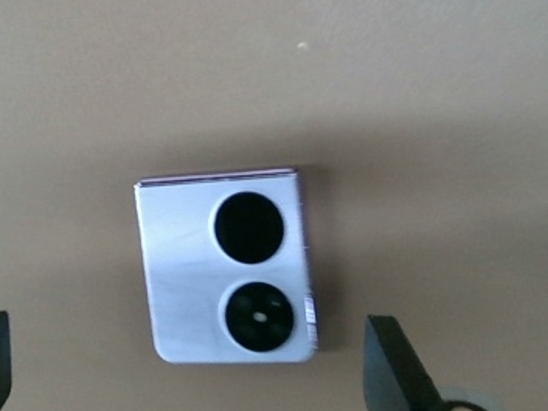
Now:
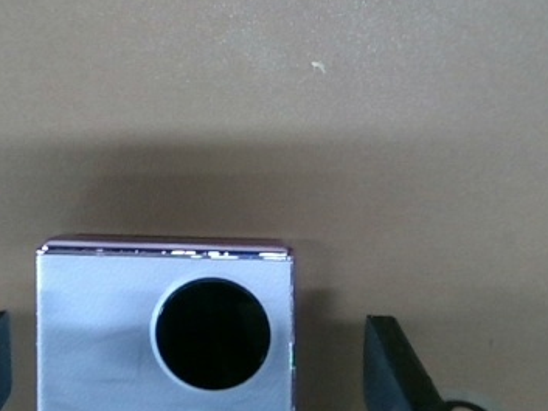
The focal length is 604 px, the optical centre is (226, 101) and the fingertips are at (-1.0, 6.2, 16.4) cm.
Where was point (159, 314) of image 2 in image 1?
[214, 218]
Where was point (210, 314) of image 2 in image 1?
[246, 215]
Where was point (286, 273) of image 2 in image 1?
[293, 184]
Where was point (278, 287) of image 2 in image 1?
[288, 193]
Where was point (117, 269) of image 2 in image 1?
[185, 192]
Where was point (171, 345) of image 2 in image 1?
[224, 237]
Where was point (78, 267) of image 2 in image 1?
[161, 193]
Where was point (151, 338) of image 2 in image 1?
[211, 234]
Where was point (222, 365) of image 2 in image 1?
[258, 247]
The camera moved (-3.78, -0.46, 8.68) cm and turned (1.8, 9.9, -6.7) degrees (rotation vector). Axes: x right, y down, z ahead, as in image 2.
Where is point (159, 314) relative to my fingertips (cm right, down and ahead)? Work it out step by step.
Same point in image 1: (214, 218)
Lens distortion: small
Without the rotation = (214, 218) rotated by (-1.8, -9.9, 6.7) degrees = (93, 232)
Disparity in y = 232 - 314 = -82 px
Pixels from centre = 232 - 101 = 131 px
Depth = (focal length * move down - pixels from centre * move ahead) / disparity = (604 * (-0.46) - 131 * 8.68) / (-82) = (-277.84 - 1137.08) / (-82) = -1414.92 / (-82) = 17.3 cm
Right of the camera = (x - centre x) * depth / focal length = (159 - 226) * 17.3 / 604 = -1.9 cm
Down from the camera = (y - centre y) * depth / focal length = (314 - 101) * 17.3 / 604 = 6.1 cm
Offset = (right, down, depth) - fingertips = (-1.9, 6.1, 17.3) - (-1.0, 6.2, 16.4) = (-0.9, -0.1, 0.9) cm
Would closing now pinch that exact spot? maybe
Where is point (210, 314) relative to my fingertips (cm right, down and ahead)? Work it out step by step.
Same point in image 1: (246, 215)
Lens distortion: small
Without the rotation = (246, 215) rotated by (-1.8, -9.9, 6.7) degrees = (126, 232)
Disparity in x = 126 - 210 = -84 px
Pixels from centre = 126 - 226 = -100 px
Depth = (focal length * move right - pixels from centre * move ahead) / disparity = (604 * (-3.78) - (-100) * 8.68) / (-84) = (-2283.12 - (-868)) / (-84) = -1415.12 / (-84) = 16.8 cm
Right of the camera = (x - centre x) * depth / focal length = (210 - 226) * 16.8 / 604 = -0.4 cm
Down from the camera = (y - centre y) * depth / focal length = (314 - 101) * 16.8 / 604 = 5.9 cm
Offset = (right, down, depth) - fingertips = (-0.4, 5.9, 16.8) - (-1.0, 6.2, 16.4) = (0.6, -0.3, 0.4) cm
Would closing now pinch that exact spot? yes
